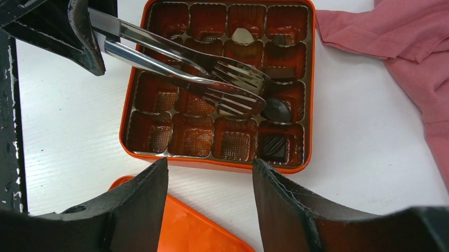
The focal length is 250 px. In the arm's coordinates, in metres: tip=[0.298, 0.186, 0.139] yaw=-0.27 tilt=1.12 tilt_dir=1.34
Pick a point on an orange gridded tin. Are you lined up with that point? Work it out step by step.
Orange gridded tin: pixel (173, 127)
Where the gripper would land if lowered vertically: (220, 176)
Offset right in the image ≈ -0.047 m
Offset up in the image ≈ 0.048 m
Image right, in the arm's axes = (cos(yaw), sin(yaw)) = (cos(-0.27), sin(-0.27)) = (0.964, -0.267)
Image up, in the arm's axes = (-sin(yaw), cos(yaw)) = (0.267, 0.964)
Move = offset right × image right + offset up × image up = -0.047 × (0.964, -0.267) + 0.048 × (0.267, 0.964) = (-0.032, 0.059) m
New position = tip + move = (0.298, 0.186) + (-0.032, 0.059) = (0.266, 0.245) m
Length of the move = √((-0.032)² + 0.059²) = 0.067 m
Lined up (within 0.02 m)? 0.067 ≥ 0.02, so no
